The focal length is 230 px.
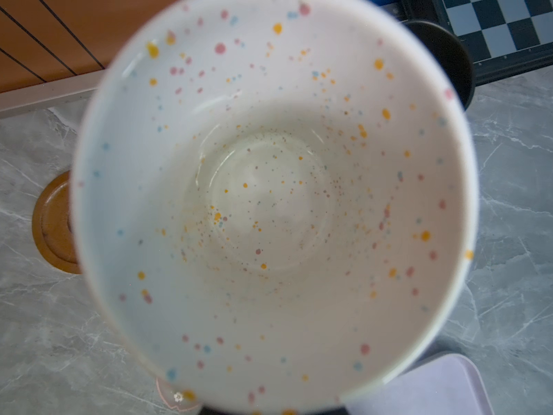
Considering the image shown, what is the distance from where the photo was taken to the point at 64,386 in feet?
0.81

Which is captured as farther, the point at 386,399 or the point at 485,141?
the point at 485,141

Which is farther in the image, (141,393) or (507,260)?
(507,260)

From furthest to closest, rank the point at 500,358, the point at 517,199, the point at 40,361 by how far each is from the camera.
the point at 517,199 → the point at 500,358 → the point at 40,361

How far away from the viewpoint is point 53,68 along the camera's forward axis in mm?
278

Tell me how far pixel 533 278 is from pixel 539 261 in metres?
0.02

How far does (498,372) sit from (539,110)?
1.082ft

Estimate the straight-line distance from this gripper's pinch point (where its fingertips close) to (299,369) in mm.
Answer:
29

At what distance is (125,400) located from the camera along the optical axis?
250mm

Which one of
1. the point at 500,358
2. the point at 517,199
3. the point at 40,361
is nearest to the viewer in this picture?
the point at 40,361

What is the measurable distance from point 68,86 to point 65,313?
25.3 centimetres

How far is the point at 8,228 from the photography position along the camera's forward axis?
25.5cm

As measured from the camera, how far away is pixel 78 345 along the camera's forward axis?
0.25 meters

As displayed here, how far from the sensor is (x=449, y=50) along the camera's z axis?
0.21 meters

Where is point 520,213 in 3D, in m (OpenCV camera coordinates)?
(0.320, 0.008, 0.310)

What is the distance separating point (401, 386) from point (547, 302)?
0.22 metres

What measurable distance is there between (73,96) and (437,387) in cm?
54.3

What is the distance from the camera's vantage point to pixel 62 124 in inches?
10.56

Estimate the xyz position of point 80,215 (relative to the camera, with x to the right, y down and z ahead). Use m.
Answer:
(-0.043, 0.002, 0.050)

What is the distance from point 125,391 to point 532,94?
623mm

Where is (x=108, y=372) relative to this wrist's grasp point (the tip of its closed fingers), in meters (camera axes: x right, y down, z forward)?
(-0.179, 0.118, 0.156)

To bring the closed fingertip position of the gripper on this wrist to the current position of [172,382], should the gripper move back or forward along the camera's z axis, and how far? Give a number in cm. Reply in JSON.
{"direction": "back", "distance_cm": 4.1}

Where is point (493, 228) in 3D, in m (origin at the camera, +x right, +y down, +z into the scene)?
(0.280, 0.025, 0.305)

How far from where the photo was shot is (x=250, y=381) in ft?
0.21

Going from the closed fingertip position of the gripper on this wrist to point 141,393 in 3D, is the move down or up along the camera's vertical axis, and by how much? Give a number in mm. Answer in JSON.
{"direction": "down", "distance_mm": 139}

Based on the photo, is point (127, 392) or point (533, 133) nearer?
point (127, 392)

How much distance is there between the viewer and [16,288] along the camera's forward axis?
250 mm
